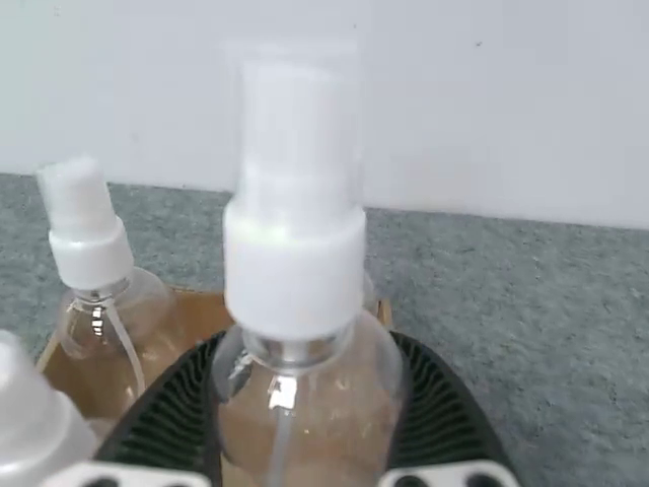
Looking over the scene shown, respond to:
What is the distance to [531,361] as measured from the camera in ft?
0.874

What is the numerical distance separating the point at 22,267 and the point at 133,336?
18.3cm

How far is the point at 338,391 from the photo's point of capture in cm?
8.7

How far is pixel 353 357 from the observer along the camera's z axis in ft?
0.300

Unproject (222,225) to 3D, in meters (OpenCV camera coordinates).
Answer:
(-0.083, -0.014, 0.338)

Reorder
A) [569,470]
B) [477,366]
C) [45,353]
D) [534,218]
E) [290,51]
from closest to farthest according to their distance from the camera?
1. [45,353]
2. [569,470]
3. [477,366]
4. [290,51]
5. [534,218]

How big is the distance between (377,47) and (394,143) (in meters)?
0.069

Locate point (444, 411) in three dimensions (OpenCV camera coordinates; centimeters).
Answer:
(2.1, 3.2, 8.9)

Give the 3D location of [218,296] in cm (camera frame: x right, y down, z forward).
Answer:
(-5.8, 2.6, 22.7)

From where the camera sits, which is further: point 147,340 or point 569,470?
point 569,470

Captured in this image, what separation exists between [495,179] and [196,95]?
0.225 metres

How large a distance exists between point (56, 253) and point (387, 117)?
0.232 meters

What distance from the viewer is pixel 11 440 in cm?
9.5

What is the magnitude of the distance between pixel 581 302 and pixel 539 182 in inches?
3.75

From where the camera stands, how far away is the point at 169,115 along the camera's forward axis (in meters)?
0.329

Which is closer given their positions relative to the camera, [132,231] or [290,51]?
[290,51]

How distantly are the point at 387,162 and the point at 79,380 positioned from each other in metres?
0.239

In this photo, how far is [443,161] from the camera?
33.8 cm

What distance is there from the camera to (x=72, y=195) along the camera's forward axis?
0.441 feet

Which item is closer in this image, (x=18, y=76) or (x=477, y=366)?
(x=477, y=366)

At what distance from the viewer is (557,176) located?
0.339m

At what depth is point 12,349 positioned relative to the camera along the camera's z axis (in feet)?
0.313

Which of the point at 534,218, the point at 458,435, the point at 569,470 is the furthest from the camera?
the point at 534,218
